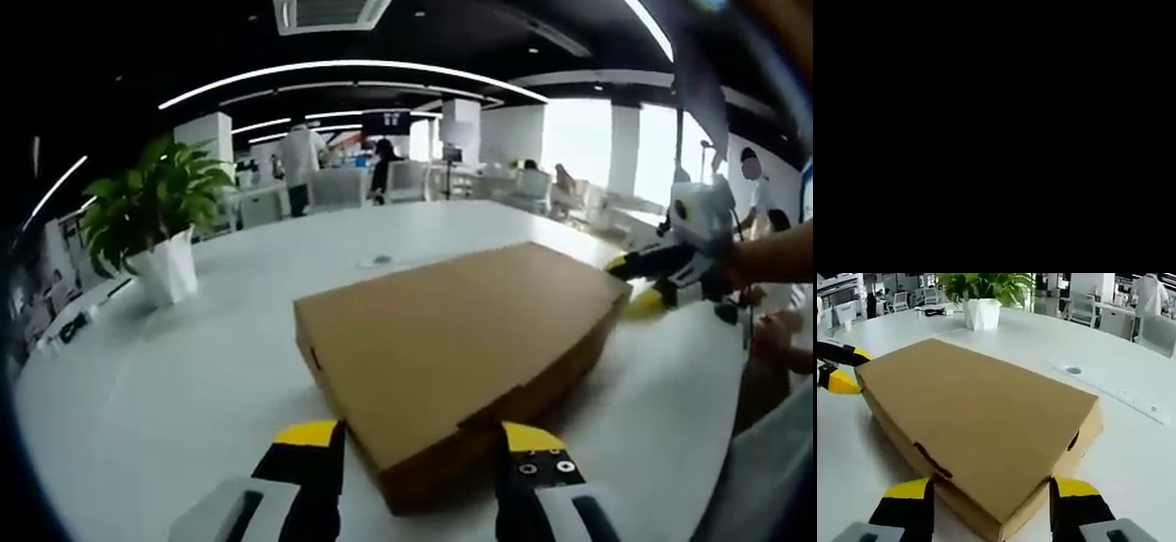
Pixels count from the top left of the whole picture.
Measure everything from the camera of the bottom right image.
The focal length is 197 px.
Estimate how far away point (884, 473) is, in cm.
20.4
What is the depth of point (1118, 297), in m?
4.144
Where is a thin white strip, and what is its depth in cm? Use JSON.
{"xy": [1120, 395], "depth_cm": 34.7}
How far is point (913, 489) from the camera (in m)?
0.092
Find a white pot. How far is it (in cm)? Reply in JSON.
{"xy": [980, 314], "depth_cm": 70.2}
